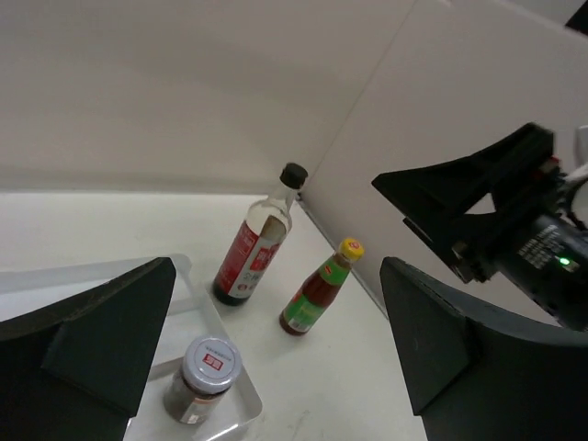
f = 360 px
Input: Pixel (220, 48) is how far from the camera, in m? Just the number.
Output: 0.569
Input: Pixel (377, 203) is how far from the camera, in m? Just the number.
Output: 0.792
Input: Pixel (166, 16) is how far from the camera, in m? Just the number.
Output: 0.499
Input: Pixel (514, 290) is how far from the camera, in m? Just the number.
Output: 0.593
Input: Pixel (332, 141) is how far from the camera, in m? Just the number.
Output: 0.871
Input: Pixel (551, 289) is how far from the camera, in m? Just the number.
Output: 0.233
